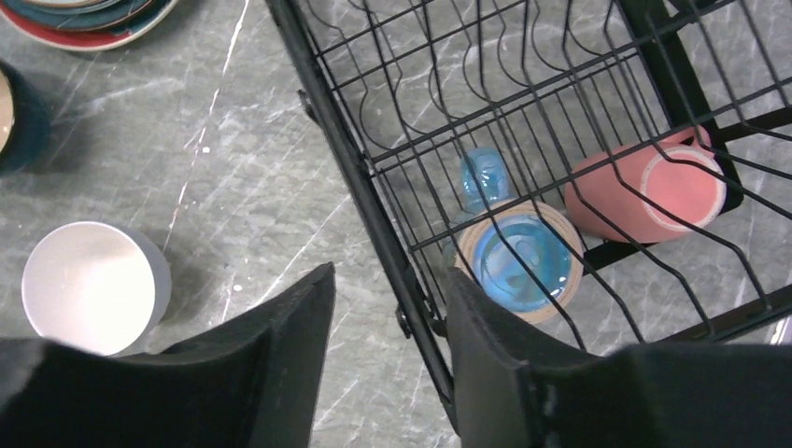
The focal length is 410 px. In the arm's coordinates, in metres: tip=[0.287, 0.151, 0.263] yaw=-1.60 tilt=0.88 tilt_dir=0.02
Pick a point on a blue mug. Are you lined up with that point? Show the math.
Blue mug: pixel (28, 137)
Spot straight below the gripper: (412, 242)
Error right in the picture: about -0.344 m
Error up in the picture: about 0.095 m
Picture right, in the arm's axes = (cos(yaw), sin(yaw)) = (cos(-1.60), sin(-1.60)) = (-0.029, -1.000)
Picture up, in the arm's axes = (-sin(yaw), cos(yaw)) = (1.000, -0.029)
Move = error right * picture right + error up * picture up = -0.344 * (-0.029, -1.000) + 0.095 * (1.000, -0.029) = (0.105, 0.341) m
Goal = tip + move = (0.287, 0.151) + (0.105, 0.341) = (0.392, 0.492) m
Distance to move = sqrt(0.105^2 + 0.341^2) = 0.357 m
Lined up (within 0.02 m)? 0.357 >= 0.02, so no
